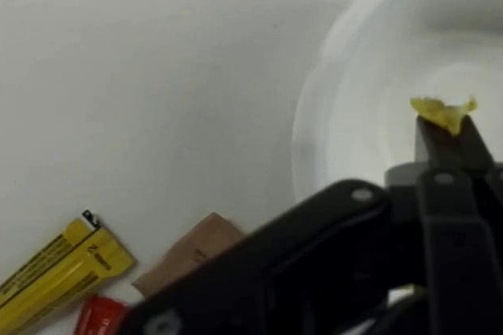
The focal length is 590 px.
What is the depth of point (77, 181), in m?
0.245
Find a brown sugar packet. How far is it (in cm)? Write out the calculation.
Position in the image: (214, 234)
Endpoints: (135, 286), (231, 223)
Span in pixels = √((231 - 135)² + (286 - 223)²) = 115 px
Physical span ≈ 4.9 cm
Distance from the camera = focal length · physical span / span in pixels = 590 · 4.9 / 115 = 25.1 cm
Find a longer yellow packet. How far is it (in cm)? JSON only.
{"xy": [82, 259], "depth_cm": 24.3}
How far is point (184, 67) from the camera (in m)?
0.244
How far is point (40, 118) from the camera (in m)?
0.240
